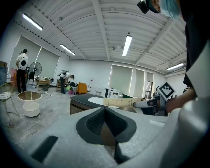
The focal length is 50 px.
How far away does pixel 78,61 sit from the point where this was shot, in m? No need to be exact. 3.89 meters
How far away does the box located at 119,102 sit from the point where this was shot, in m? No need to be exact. 0.25 meters
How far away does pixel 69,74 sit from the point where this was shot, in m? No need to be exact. 2.64 meters
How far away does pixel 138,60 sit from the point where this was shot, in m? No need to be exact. 2.54 meters
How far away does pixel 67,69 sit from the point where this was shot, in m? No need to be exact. 4.03 meters
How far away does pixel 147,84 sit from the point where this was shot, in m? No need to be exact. 3.22 meters
